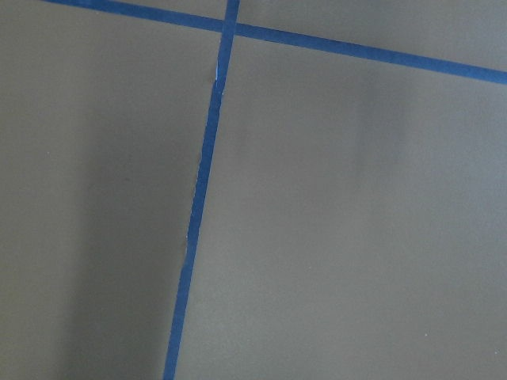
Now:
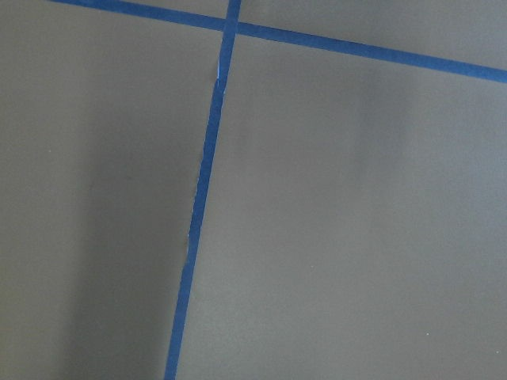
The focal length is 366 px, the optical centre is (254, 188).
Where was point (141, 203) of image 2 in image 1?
[139, 204]
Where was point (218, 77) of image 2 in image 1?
[216, 78]
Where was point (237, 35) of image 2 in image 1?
[235, 36]
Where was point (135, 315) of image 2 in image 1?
[133, 316]
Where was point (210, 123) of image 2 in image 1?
[208, 125]
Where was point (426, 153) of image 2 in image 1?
[425, 154]
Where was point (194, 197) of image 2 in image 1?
[193, 198]
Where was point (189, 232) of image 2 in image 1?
[188, 233]
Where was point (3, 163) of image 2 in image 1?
[1, 164]
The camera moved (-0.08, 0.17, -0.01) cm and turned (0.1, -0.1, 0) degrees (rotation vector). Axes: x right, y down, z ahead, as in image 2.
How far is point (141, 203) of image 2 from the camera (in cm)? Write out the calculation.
Same point in image 1: (139, 204)
Lens distortion: small
Without the rotation = (139, 204) rotated by (-0.1, 0.1, 0) degrees = (140, 205)
Parallax in y = 205 - 203 = 2 px, too small to triangulate
Depth by eye ≈ 31.2 cm
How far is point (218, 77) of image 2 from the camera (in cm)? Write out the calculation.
Same point in image 1: (216, 78)
Lens distortion: small
Without the rotation = (216, 78) rotated by (-0.1, 0.1, 0) degrees = (217, 79)
Parallax in y = 79 - 77 = 2 px, too small to triangulate
Depth by eye ≈ 30.5 cm
